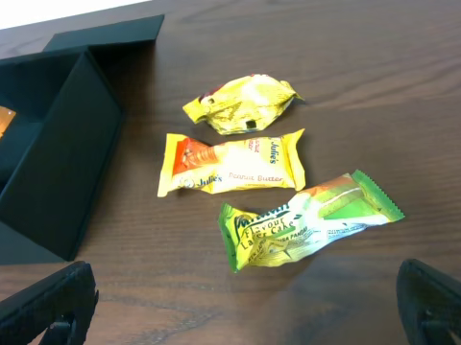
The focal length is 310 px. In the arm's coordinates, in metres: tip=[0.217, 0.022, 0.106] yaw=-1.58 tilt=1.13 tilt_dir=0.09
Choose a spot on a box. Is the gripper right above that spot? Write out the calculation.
Box: at (10, 223)
Going straight down, the gripper lands: below the image
Gap right in the image ≈ -0.159 m
Gap up in the image ≈ 0.064 m
Image right, in the arm's axes = (cos(yaw), sin(yaw)) = (cos(-1.58), sin(-1.58)) = (-0.009, -1.000)
Image up, in the arm's axes = (-sin(yaw), cos(yaw)) = (1.000, -0.009)
Move = gap right × image right + gap up × image up = -0.159 × (-0.009, -1.000) + 0.064 × (1.000, -0.009) = (0.065, 0.158) m
Goal = tip + move = (0.217, 0.022) + (0.065, 0.158) = (0.282, 0.180) m
Distance to move = √(0.065² + 0.158²) = 0.171 m
Lined up (within 0.02 m)? 0.171 ≥ 0.02, so no
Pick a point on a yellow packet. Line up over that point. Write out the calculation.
Yellow packet: at (251, 163)
Going straight down, the gripper lands: below the image
Gap right in the image ≈ -0.012 m
Gap up in the image ≈ 0.133 m
Image right, in the arm's axes = (cos(yaw), sin(yaw)) = (cos(-1.58), sin(-1.58)) = (-0.009, -1.000)
Image up, in the arm's axes = (-sin(yaw), cos(yaw)) = (1.000, -0.009)
Move = gap right × image right + gap up × image up = -0.012 × (-0.009, -1.000) + 0.133 × (1.000, -0.009) = (0.133, 0.011) m
Goal = tip + move = (0.217, 0.022) + (0.133, 0.011) = (0.350, 0.033) m
Distance to move = √(0.133² + 0.011²) = 0.133 m
Already lined up (within 0.02 m)? 0.133 ≥ 0.02, so no
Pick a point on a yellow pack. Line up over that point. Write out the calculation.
Yellow pack: at (245, 104)
Going straight down, the gripper lands: below the image
Gap right in the image ≈ -0.016 m
Gap up in the image ≈ 0.203 m
Image right, in the arm's axes = (cos(yaw), sin(yaw)) = (cos(-1.58), sin(-1.58)) = (-0.009, -1.000)
Image up, in the arm's axes = (-sin(yaw), cos(yaw)) = (1.000, -0.009)
Move = gap right × image right + gap up × image up = -0.016 × (-0.009, -1.000) + 0.203 × (1.000, -0.009) = (0.203, 0.014) m
Goal = tip + move = (0.217, 0.022) + (0.203, 0.014) = (0.420, 0.036) m
Distance to move = √(0.203² + 0.014²) = 0.203 m
Already lined up (within 0.02 m)? 0.203 ≥ 0.02, so no
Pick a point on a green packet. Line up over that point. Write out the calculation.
Green packet: at (334, 209)
Going straight down, the gripper lands: below the image
Gap right in the image ≈ 0.045 m
Gap up in the image ≈ 0.081 m
Image right, in the arm's axes = (cos(yaw), sin(yaw)) = (cos(-1.58), sin(-1.58)) = (-0.009, -1.000)
Image up, in the arm's axes = (-sin(yaw), cos(yaw)) = (1.000, -0.009)
Move = gap right × image right + gap up × image up = 0.045 × (-0.009, -1.000) + 0.081 × (1.000, -0.009) = (0.081, -0.046) m
Goal = tip + move = (0.217, 0.022) + (0.081, -0.046) = (0.298, -0.024) m
Distance to move = √(0.081² + (-0.046)²) = 0.093 m
Already lined up (within 0.02 m)? 0.093 ≥ 0.02, so no
